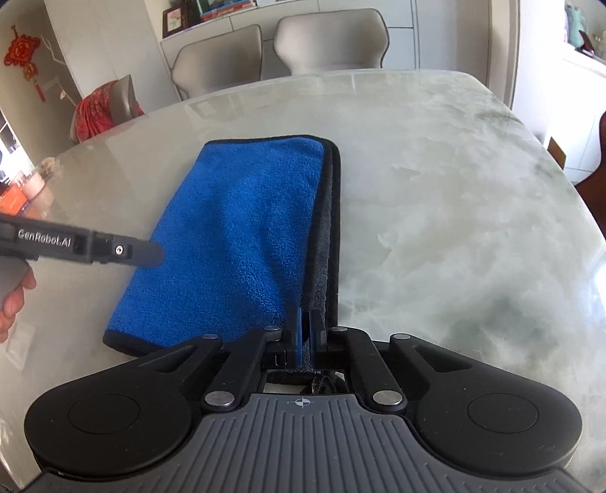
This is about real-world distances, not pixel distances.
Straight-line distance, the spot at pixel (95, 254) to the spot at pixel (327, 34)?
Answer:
44.7 inches
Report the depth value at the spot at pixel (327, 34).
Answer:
33.8 inches
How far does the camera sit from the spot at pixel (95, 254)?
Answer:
5.2 inches
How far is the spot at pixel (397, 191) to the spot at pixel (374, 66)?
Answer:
38.2 inches
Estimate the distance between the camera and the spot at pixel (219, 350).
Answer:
3.3 inches
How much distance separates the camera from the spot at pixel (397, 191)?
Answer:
10.2 inches
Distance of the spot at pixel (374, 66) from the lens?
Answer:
36.4 inches
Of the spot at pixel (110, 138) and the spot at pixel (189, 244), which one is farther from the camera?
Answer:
the spot at pixel (110, 138)
